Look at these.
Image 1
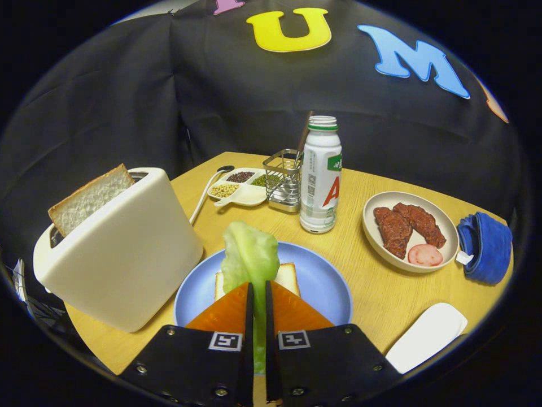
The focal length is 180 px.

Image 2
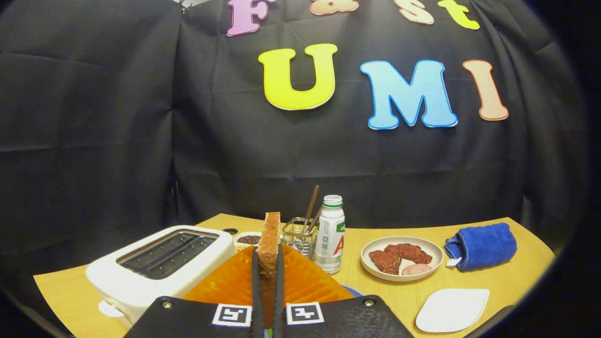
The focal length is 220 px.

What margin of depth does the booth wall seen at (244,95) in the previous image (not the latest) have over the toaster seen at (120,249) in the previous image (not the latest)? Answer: 409 millimetres
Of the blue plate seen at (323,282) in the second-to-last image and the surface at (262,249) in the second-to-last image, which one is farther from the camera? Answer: The blue plate seen at (323,282) in the second-to-last image
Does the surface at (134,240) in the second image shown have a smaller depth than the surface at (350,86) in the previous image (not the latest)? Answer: No
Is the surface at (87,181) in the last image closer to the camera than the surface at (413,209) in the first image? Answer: No
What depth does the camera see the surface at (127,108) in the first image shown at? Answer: 464 millimetres
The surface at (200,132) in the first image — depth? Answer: 727 millimetres
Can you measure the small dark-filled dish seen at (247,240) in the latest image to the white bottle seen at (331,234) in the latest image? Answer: 265 millimetres
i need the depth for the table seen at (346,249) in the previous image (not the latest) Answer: 267 millimetres
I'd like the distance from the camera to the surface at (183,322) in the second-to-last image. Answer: 142 millimetres
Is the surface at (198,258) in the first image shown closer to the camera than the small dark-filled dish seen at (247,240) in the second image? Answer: Yes
